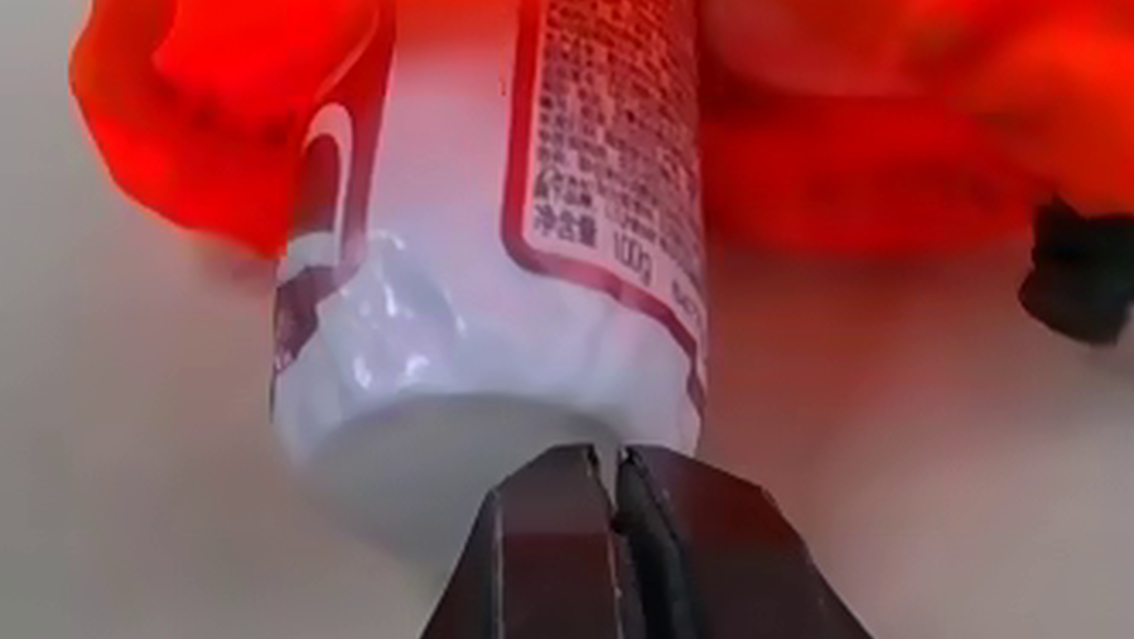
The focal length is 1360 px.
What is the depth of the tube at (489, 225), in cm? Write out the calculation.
Actual size ≈ 3.4 cm
Endpoints: (295, 225), (701, 225)
Size in pixels = 701 − 295 = 406 px
Distance = focal length × actual size ÷ size in pixels = 1360 × 3.4 ÷ 406 = 11.4 cm
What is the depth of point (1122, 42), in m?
0.106
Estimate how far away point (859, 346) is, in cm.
12.3
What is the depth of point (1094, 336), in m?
0.116
